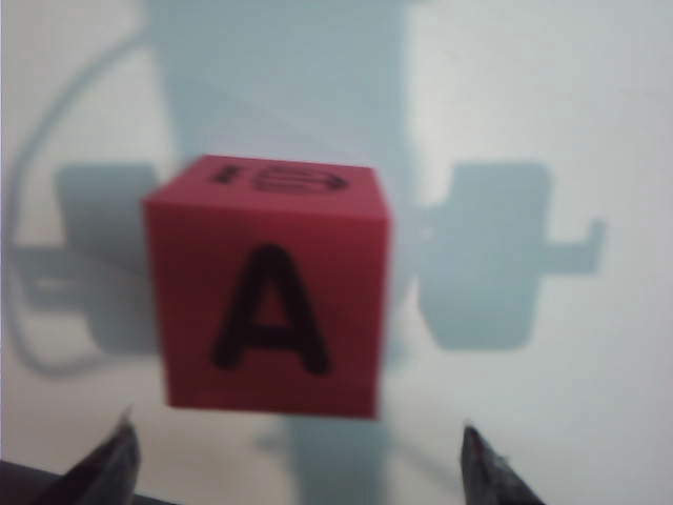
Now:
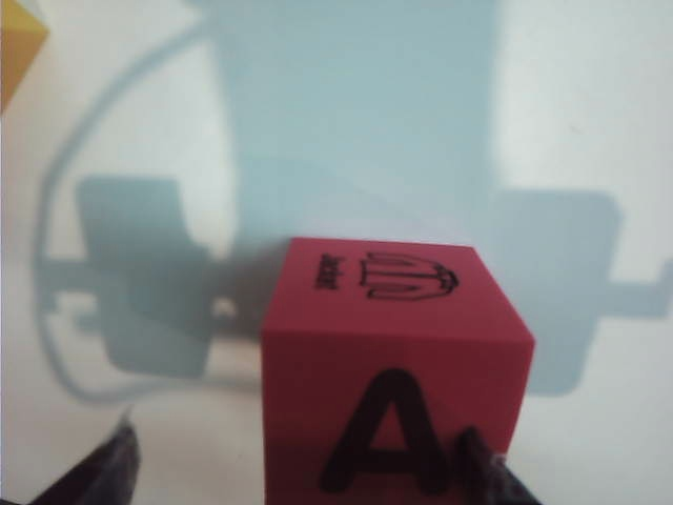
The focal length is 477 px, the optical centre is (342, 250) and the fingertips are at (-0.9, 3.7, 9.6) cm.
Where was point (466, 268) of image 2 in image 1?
[357, 179]
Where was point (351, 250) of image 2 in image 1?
[256, 164]
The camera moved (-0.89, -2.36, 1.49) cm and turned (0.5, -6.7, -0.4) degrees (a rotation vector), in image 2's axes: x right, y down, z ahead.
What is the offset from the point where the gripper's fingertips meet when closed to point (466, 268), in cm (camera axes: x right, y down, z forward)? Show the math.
Match in image 1: (357, 179)
Lens distortion: small
Without the rotation = (357, 179) rotated by (-0.5, 6.7, 0.4) degrees = (414, 183)
Shift in y = 183 - 268 = -85 px
Pixels from centre = 183 - 250 = -67 px
Depth = (focal length · move down - pixels from centre · move ahead) / shift = (477 · (-2.36) - (-67) · 1.49) / (-85) = (-1125.72 - (-99.83)) / (-85) = -1025.89 / (-85) = 12.1 cm
Right of the camera = (x - centre x) · depth / focal length = (466 - 342) · 12.1 / 477 = 3.1 cm
Down from the camera = (y - centre y) · depth / focal length = (268 - 250) · 12.1 / 477 = 0.5 cm
From the fingertips = (right, down, depth) - fingertips = (3.1, 0.5, 12.1) - (-0.9, 3.7, 9.6) = (4.0, -3.2, 2.5) cm
Between the fingers? no
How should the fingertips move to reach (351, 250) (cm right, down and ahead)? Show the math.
Match in image 1: (256, 164)
Lens distortion: small
Without the rotation = (256, 164) rotated by (-0.5, 6.7, 0.4) degrees = (313, 169)
Shift in y = 169 - 250 = -81 px
Pixels from centre = 169 - 250 = -81 px
Depth = (focal length · move down - pixels from centre · move ahead) / shift = (477 · (-2.36) - (-81) · 1.49) / (-81) = (-1125.72 - (-120.69)) / (-81) = -1005.03 / (-81) = 12.4 cm
Right of the camera = (x - centre x) · depth / focal length = (351 - 342) · 12.4 / 477 = 0.2 cm
Down from the camera = (y - centre y) · depth / focal length = (250 - 250) · 12.4 / 477 = 0.0 cm
From the fingertips = (right, down, depth) - fingertips = (0.2, 0.0, 12.4) - (-0.9, 3.7, 9.6) = (1.1, -3.7, 2.8) cm
Between the fingers? no
